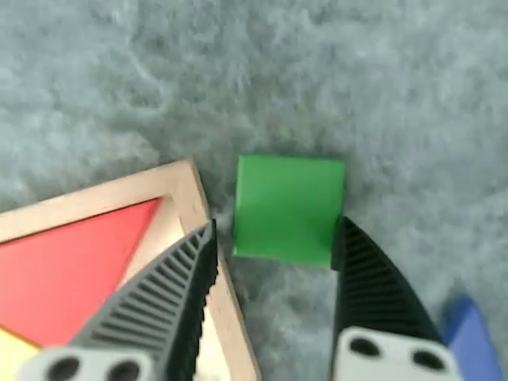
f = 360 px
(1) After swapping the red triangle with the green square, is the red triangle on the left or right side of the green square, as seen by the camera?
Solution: Right
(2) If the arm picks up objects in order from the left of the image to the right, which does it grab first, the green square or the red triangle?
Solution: The red triangle
